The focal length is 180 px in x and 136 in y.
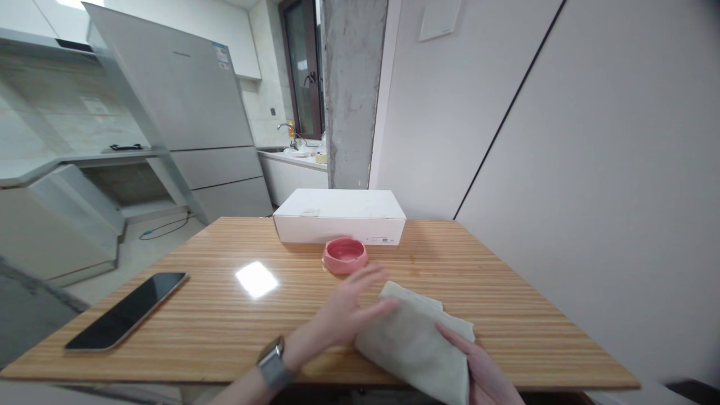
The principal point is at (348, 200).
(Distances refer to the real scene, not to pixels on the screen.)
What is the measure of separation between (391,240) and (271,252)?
33.6cm

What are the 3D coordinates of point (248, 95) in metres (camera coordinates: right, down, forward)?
(-1.200, -1.661, 2.101)

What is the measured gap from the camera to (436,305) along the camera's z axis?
0.328 m

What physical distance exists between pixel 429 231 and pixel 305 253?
0.399m

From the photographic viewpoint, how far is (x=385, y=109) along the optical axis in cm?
64.0

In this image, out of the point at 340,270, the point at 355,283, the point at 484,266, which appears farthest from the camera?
the point at 484,266

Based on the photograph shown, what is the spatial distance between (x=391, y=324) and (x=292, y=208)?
15.05 inches

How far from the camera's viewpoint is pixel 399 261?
0.446m

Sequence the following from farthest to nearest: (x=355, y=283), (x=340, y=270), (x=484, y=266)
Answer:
(x=484, y=266) > (x=340, y=270) > (x=355, y=283)

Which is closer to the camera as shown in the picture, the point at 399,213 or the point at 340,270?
the point at 340,270

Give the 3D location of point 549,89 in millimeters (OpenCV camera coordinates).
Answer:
(456, -332, 397)

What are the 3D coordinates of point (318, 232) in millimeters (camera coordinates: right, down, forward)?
(-80, 117, 480)

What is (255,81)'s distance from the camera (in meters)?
1.919

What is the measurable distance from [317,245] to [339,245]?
0.091 metres

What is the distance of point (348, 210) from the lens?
1.577ft

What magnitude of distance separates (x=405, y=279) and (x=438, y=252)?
15.5 cm

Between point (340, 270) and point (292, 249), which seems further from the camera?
point (292, 249)

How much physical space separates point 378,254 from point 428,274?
129 millimetres

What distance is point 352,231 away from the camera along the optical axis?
0.474 metres

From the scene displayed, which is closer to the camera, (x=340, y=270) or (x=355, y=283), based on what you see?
(x=355, y=283)

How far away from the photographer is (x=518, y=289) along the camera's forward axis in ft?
1.229

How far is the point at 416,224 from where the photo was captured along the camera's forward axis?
609 millimetres

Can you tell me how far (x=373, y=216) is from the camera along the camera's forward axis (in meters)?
0.452
